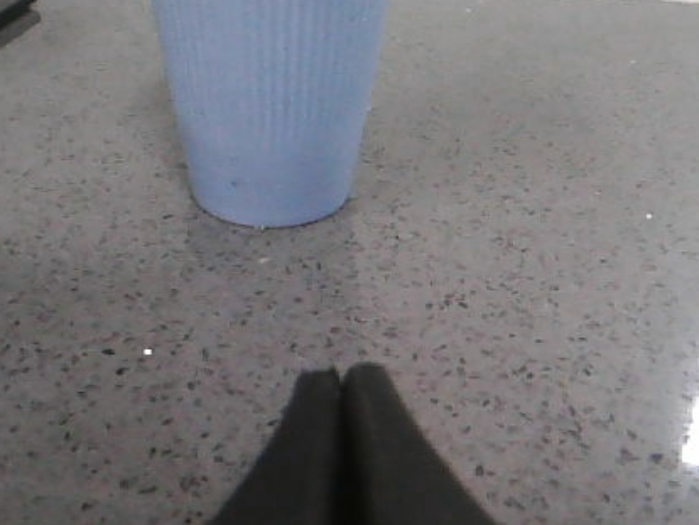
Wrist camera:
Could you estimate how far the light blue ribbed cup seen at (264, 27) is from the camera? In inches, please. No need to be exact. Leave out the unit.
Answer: 9
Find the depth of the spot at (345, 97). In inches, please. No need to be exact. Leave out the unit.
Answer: 10
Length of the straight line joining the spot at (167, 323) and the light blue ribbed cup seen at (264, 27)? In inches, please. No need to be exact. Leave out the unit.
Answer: 3
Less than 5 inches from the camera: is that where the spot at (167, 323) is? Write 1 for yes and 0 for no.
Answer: 0
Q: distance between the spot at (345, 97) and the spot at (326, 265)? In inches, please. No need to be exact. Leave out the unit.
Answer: 2
